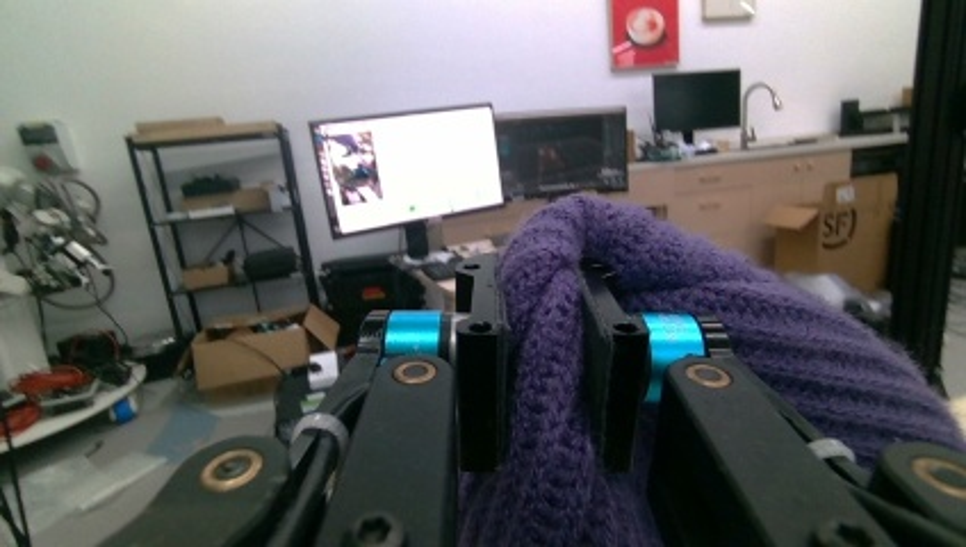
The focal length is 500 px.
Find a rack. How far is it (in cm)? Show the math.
Position in the image: (247, 222)
Endpoints: (151, 231), (298, 197)
Span in the image = sqrt((298 - 151)**2 + (231 - 197)**2) = 151 px
Physical span ~ 86.0 cm
Distance = focal length * physical span / span in the image = 500 * 86.0 / 151 = 284.8 cm
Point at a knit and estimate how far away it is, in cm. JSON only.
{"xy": [547, 502], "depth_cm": 8.2}
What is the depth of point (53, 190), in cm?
242.2
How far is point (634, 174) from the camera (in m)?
2.71
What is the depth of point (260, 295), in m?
2.91
